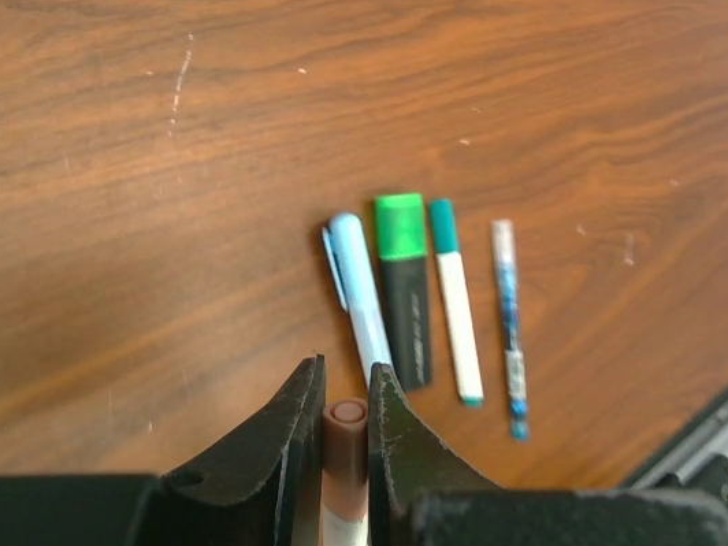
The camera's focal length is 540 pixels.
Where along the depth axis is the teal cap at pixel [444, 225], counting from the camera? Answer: The camera is 29.6 cm from the teal cap at pixel [444, 225].
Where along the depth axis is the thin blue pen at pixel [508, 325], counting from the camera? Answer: The camera is 32.9 cm from the thin blue pen at pixel [508, 325].
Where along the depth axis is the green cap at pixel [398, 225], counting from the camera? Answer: The camera is 27.0 cm from the green cap at pixel [398, 225].
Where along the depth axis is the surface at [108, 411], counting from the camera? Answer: The camera is 21.8 cm from the surface at [108, 411].
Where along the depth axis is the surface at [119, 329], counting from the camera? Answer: The camera is 22.0 cm from the surface at [119, 329].
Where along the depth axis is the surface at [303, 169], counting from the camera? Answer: The camera is 26.0 cm from the surface at [303, 169].
